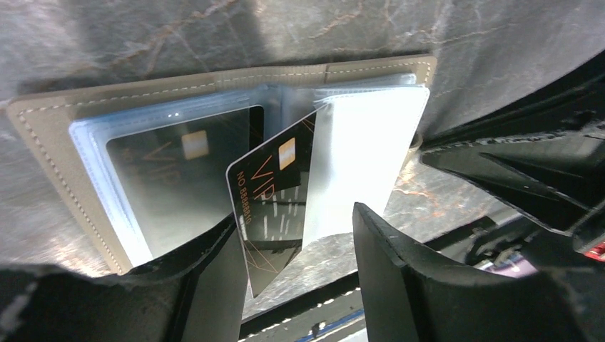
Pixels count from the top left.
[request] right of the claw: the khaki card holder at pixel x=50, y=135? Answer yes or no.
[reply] No
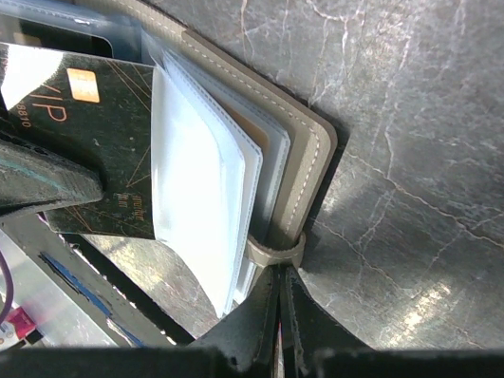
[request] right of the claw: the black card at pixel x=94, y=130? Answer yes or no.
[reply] No
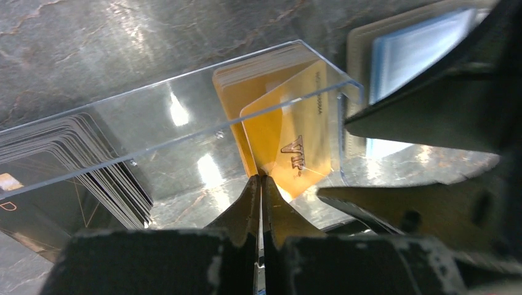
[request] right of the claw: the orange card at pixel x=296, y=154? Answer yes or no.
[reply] Yes
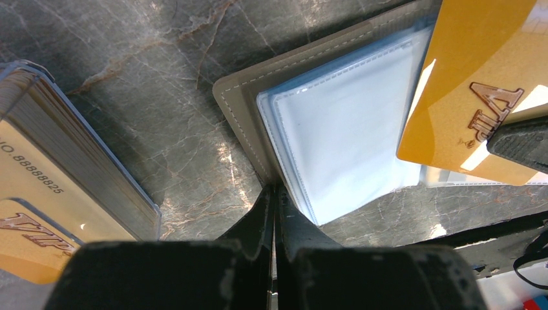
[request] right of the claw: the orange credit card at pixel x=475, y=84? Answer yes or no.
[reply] Yes
